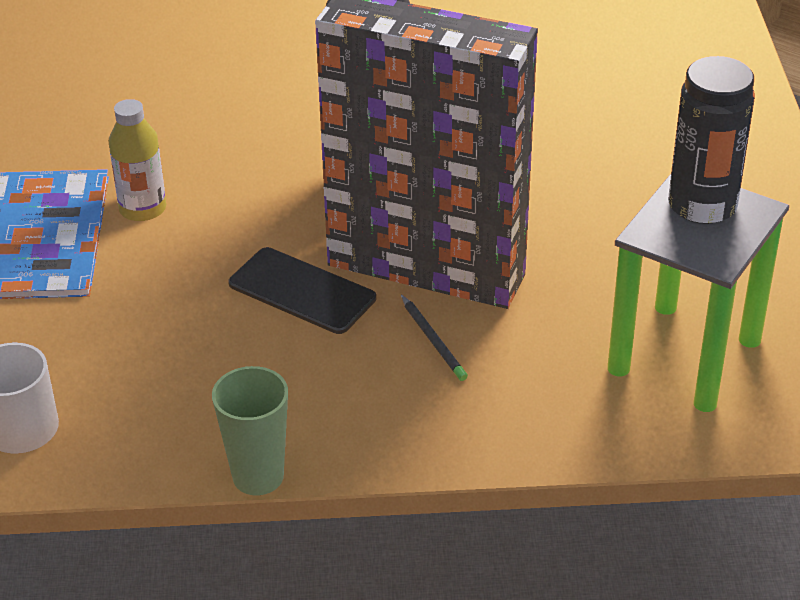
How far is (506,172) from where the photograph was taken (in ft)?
5.347

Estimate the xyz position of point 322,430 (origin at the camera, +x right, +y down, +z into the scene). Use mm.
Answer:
(-74, 125, 1620)

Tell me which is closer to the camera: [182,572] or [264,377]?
[264,377]

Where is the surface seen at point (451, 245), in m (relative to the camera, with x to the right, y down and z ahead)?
(0.052, -0.055, 1.716)

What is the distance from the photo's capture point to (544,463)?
158.5cm

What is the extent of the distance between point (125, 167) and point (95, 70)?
31.2 centimetres

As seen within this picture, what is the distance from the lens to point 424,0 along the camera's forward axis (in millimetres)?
2190

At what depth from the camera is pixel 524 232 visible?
173.3 centimetres

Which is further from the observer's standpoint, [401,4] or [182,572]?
[182,572]

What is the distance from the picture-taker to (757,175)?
1908 millimetres

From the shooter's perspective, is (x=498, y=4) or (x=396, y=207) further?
(x=498, y=4)

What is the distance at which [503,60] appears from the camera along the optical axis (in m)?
1.547

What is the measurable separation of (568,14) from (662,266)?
1.867 ft

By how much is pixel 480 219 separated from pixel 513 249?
0.050m

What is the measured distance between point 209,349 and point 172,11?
2.098ft

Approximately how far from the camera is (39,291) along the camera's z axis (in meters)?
1.763

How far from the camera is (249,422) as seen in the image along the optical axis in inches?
58.31
